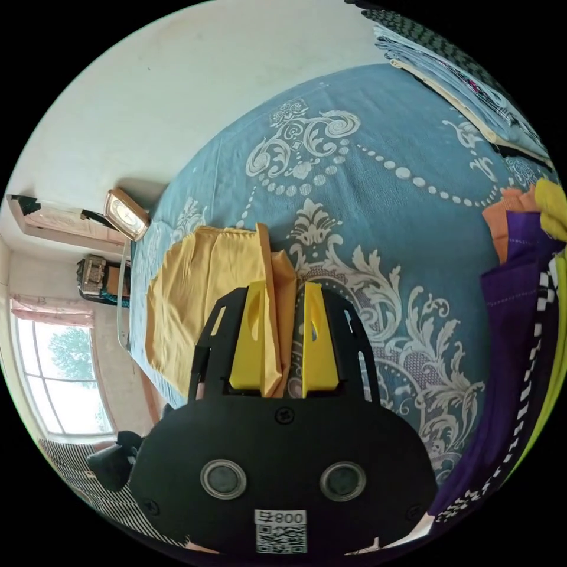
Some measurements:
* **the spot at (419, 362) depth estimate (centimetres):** 13.2
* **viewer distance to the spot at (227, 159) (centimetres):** 37.2
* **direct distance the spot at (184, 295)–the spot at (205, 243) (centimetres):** 12.5
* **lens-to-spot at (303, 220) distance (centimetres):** 22.6
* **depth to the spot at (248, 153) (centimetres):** 32.3
